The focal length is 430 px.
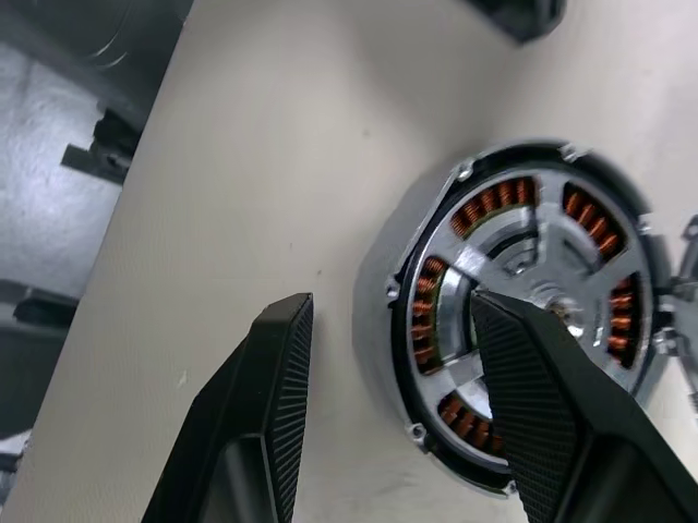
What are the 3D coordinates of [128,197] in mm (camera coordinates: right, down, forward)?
(-56, -16, 109)

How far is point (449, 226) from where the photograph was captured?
10.8cm

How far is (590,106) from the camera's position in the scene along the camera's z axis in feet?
0.488

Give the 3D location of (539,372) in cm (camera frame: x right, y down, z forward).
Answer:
(3.1, 1.8, 6.8)

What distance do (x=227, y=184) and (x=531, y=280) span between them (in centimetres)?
8.3

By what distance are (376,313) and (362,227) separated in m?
0.025

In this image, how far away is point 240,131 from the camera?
0.116 metres

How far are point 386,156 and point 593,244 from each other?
62 mm

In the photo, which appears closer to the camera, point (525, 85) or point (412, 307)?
point (412, 307)

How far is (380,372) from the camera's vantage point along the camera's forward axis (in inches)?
4.54

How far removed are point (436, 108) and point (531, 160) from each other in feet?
0.117

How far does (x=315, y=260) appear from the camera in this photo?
0.117 m

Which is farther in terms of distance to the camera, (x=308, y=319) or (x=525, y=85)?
(x=525, y=85)

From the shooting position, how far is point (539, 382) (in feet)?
0.223

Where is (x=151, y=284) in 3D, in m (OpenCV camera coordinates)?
(-0.049, 0.006, 0.108)

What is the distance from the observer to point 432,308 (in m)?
0.106

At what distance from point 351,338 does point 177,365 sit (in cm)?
4.5

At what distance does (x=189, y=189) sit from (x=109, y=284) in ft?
0.102

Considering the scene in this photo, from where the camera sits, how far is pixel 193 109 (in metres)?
0.113

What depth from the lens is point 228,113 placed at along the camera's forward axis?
116 mm
